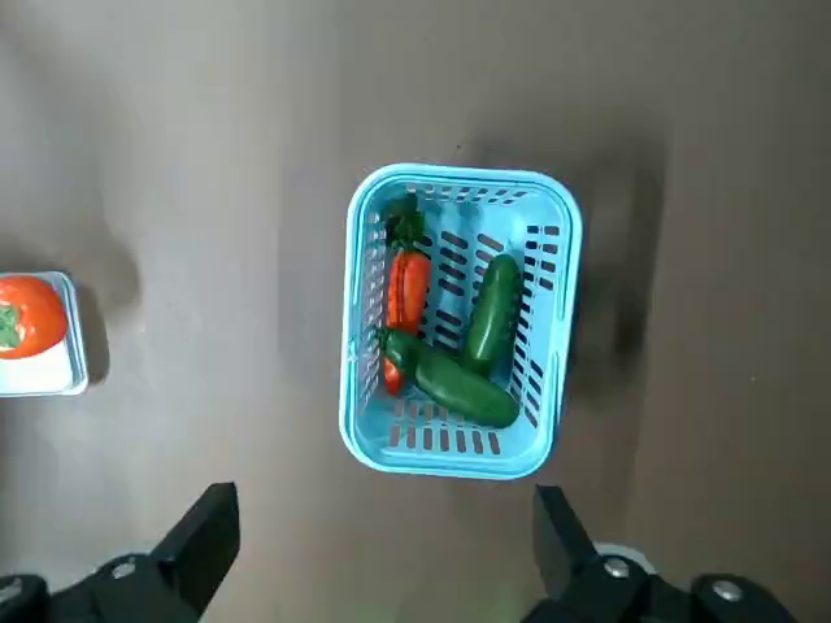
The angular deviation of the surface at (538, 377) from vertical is 4°.
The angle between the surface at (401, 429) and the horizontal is 86°.
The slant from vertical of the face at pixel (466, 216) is 86°.
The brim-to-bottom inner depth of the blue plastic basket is 158mm.
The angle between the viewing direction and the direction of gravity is 10°.
